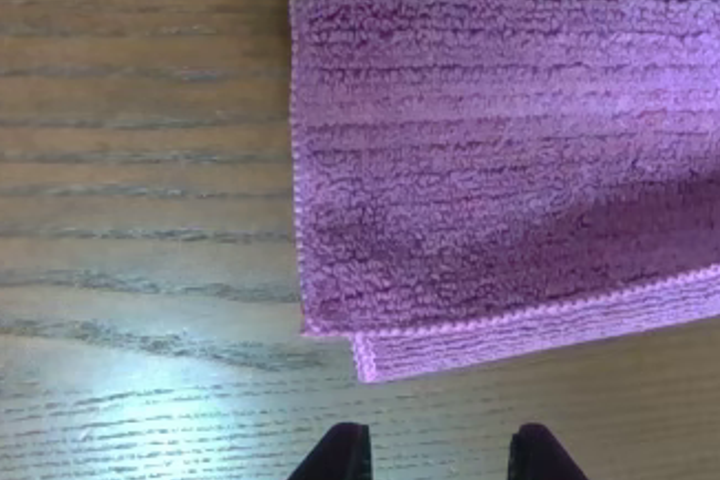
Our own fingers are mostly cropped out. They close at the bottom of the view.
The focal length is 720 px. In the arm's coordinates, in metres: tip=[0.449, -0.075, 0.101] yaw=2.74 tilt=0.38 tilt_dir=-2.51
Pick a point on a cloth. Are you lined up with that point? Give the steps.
Cloth: at (617, 151)
Spot straight below the gripper: (361, 296)
Error right in the image ≈ 0.068 m
Error up in the image ≈ 0.035 m
Image right, in the arm's axes = (cos(yaw), sin(yaw)) = (cos(2.74), sin(2.74)) = (-0.920, 0.391)
Image up, in the arm's axes = (-sin(yaw), cos(yaw)) = (-0.391, -0.920)
Move = error right * image right + error up * image up = 0.068 * (-0.920, 0.391) + 0.035 * (-0.391, -0.920) = (-0.076, -0.006) m
New position = tip + move = (0.449, -0.075) + (-0.076, -0.006) = (0.373, -0.081) m
Distance to move = sqrt((-0.076)^2 + (-0.006)^2) = 0.076 m
Lined up (within 0.02 m)? 0.076 >= 0.02, so no
